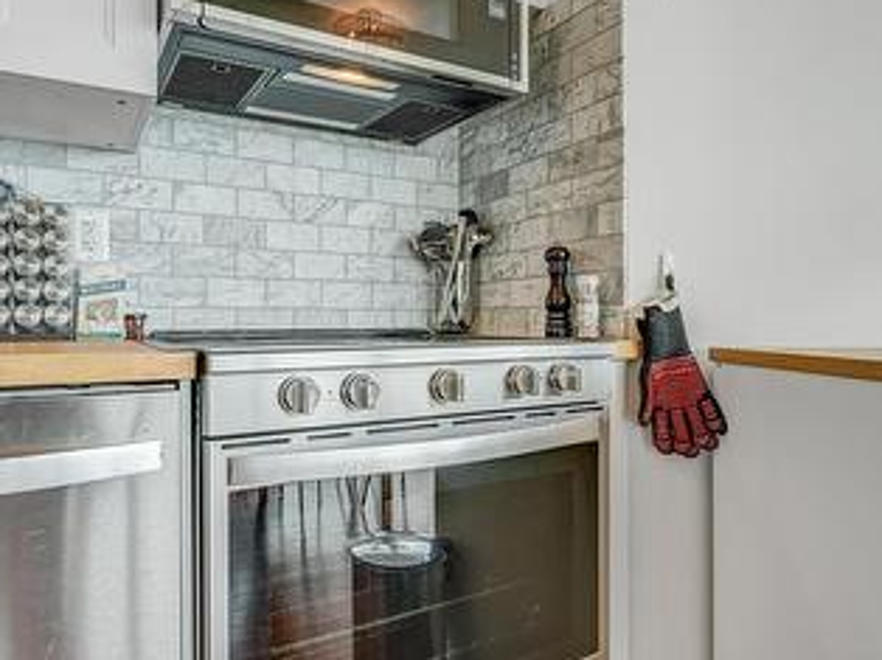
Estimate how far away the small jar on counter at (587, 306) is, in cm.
168.6
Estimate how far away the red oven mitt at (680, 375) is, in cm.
155.8
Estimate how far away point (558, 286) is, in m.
1.78
